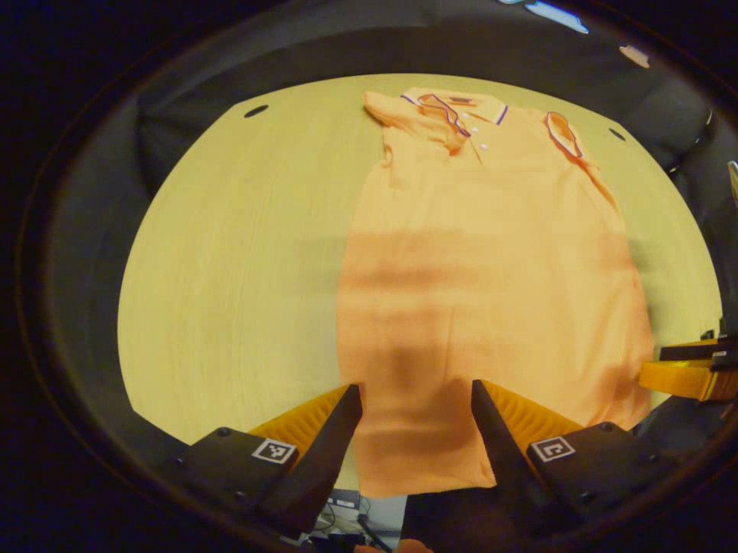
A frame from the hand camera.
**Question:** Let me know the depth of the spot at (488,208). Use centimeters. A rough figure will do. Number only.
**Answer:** 22

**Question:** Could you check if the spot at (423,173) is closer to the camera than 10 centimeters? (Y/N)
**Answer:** N

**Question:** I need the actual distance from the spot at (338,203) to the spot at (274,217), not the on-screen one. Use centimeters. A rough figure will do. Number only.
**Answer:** 7

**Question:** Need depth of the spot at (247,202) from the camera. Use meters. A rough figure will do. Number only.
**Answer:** 0.27

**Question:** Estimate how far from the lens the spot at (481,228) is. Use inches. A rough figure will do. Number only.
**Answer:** 8

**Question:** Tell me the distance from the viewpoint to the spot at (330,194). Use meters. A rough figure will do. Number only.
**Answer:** 0.25

